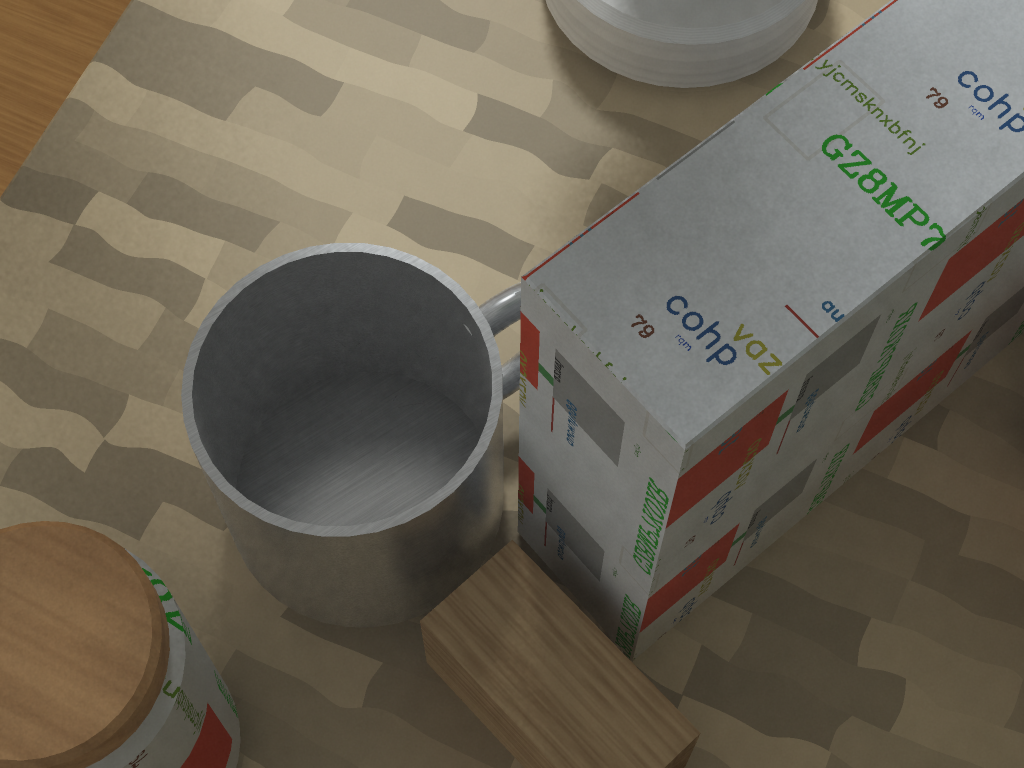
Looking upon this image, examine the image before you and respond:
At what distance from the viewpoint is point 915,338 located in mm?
471

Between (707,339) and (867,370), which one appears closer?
(707,339)

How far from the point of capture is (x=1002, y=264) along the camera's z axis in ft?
1.565

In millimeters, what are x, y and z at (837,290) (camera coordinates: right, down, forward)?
(75, -21, 400)

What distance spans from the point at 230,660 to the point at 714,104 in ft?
0.862

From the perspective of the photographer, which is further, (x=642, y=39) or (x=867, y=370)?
(x=642, y=39)

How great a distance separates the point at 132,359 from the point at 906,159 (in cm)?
28.9

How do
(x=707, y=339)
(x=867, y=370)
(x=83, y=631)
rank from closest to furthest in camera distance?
1. (x=707, y=339)
2. (x=83, y=631)
3. (x=867, y=370)

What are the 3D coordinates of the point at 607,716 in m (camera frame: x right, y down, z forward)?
(0.027, 0.094, 0.496)

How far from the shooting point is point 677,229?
0.406 m

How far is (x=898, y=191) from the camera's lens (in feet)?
1.345

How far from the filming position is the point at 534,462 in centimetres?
49.5

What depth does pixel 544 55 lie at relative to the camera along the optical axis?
64.2 cm

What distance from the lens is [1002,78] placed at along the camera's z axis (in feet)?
1.387

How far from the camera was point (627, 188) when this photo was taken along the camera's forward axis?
620 mm

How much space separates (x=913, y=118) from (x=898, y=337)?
0.206ft

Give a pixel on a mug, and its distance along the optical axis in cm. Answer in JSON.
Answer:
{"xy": [354, 428], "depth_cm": 57.8}

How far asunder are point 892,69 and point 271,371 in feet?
0.747
